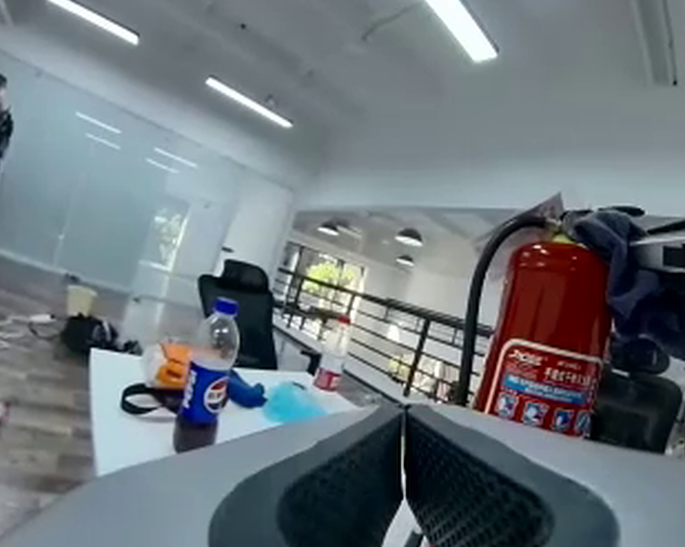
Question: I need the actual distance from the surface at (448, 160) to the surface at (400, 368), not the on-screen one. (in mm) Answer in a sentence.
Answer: A string stretched from the surface at (448, 160) to the surface at (400, 368) would measure 2436 millimeters.

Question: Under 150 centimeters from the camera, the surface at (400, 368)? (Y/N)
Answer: N

